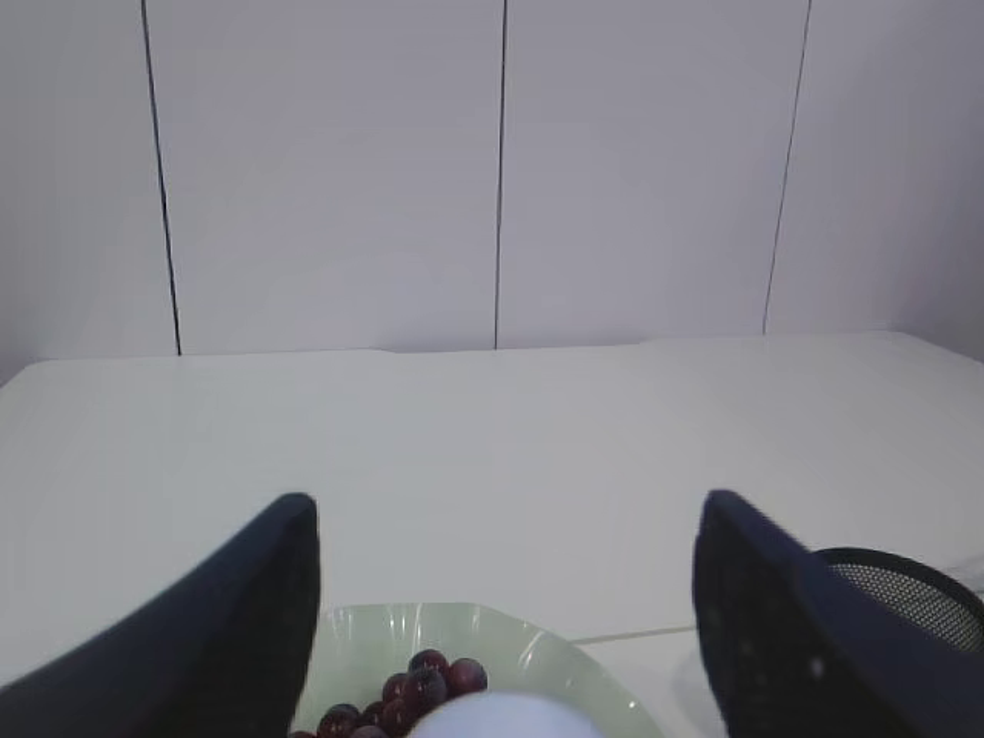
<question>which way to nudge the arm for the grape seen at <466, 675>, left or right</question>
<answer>left</answer>
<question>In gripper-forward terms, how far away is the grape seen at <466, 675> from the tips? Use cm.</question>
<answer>15.3 centimetres</answer>
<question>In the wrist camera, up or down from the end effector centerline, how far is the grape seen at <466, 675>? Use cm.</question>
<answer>17.8 centimetres down</answer>
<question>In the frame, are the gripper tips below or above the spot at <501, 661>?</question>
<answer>above</answer>
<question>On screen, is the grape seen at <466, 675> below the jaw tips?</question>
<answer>yes</answer>
